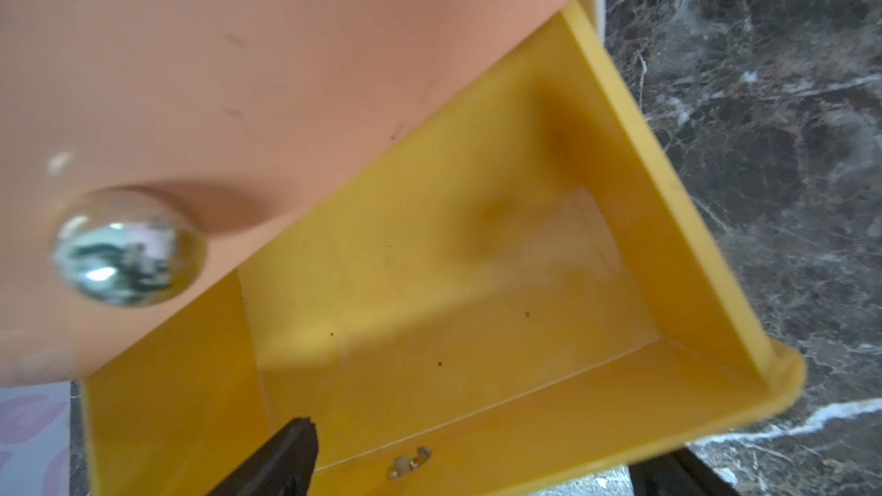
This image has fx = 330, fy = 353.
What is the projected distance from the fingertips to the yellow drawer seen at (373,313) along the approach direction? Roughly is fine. The yellow drawer: 8 centimeters.
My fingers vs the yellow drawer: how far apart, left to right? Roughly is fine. 5 centimeters to the left.
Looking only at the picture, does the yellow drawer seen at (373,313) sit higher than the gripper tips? Yes.
